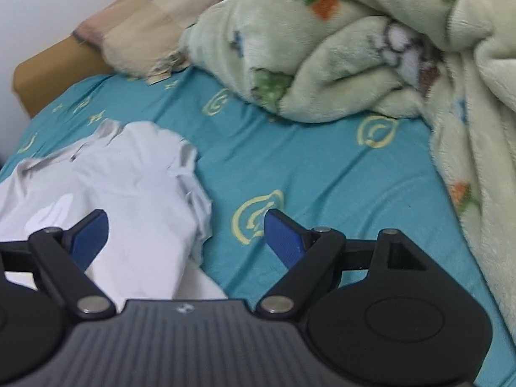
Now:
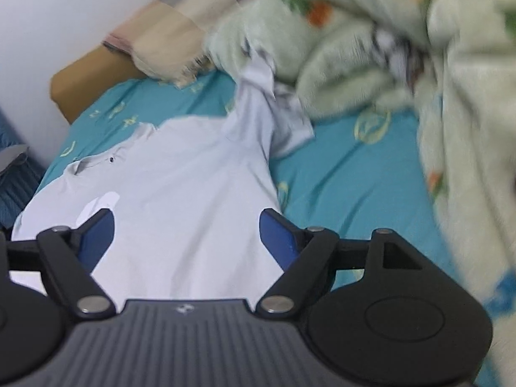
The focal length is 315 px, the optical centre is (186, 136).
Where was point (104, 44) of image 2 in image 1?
[74, 34]
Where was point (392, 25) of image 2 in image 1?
[409, 20]
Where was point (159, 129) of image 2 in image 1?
[128, 127]
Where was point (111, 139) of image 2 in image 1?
[74, 135]
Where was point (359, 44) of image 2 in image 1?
[369, 40]
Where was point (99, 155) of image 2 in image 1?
[61, 151]
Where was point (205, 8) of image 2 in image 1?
[184, 3]
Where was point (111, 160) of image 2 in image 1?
[73, 157]
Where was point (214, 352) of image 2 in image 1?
on the gripper
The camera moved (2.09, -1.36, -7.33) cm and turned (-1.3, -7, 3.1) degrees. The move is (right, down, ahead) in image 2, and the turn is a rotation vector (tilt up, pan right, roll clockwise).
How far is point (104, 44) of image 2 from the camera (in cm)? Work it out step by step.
In image 1: (74, 34)
Lens distortion: too large to triangulate
Estimated depth ≈ 108.2 cm
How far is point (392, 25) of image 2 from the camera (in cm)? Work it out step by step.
In image 1: (409, 20)
Lens distortion: too large to triangulate
Estimated depth ≈ 31.0 cm
